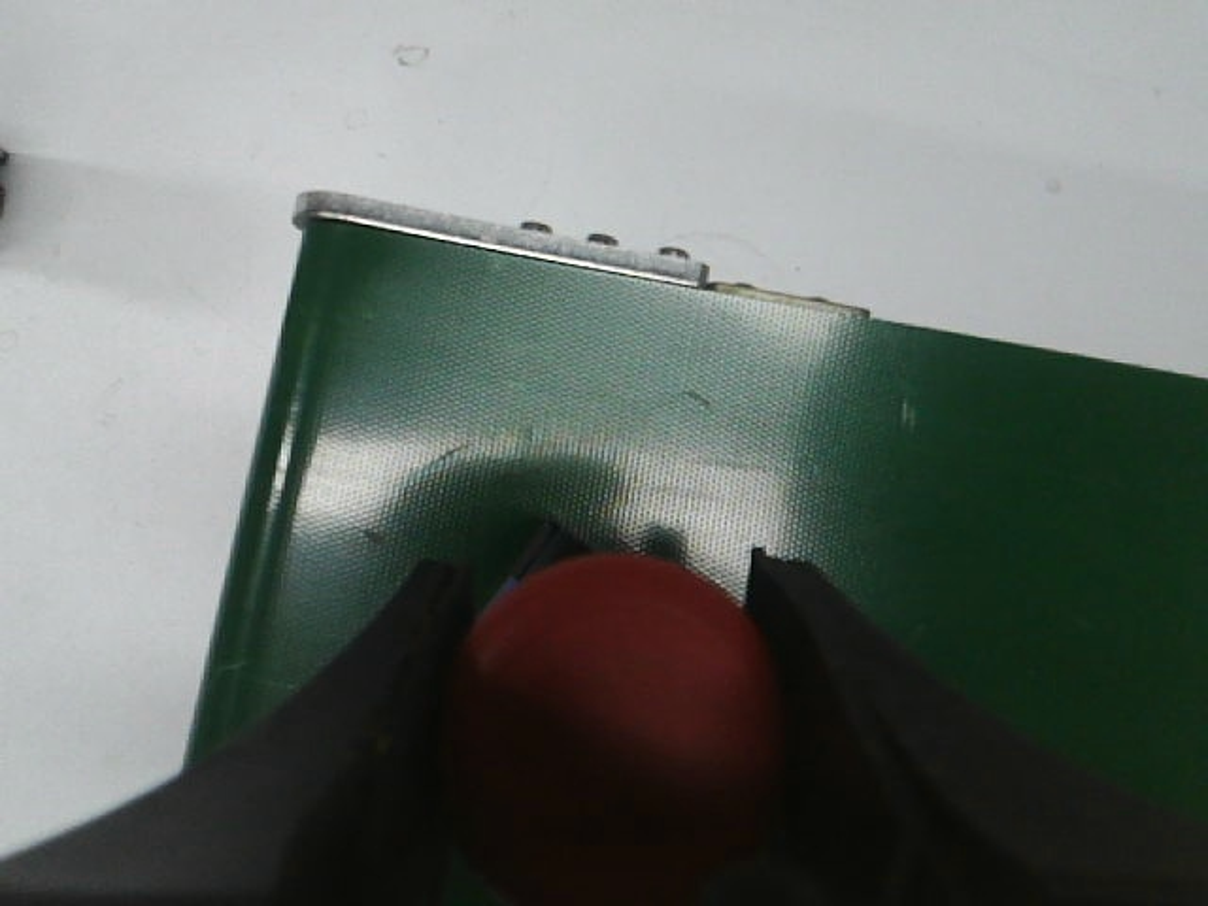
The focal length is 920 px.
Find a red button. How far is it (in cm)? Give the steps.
Position in the image: (614, 727)
Edge pixels: (442, 729), (780, 729)
Size in the image = 780 - 442 = 338 px
Physical size: about 3.8 cm
Distance = focal length * physical size / size in the image = 920 * 3.8 / 338 = 10.3 cm
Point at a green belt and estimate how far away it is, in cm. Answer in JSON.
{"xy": [942, 491], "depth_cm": 17.7}
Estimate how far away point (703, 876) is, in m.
0.101
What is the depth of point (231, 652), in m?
0.168
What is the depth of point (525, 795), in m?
0.101
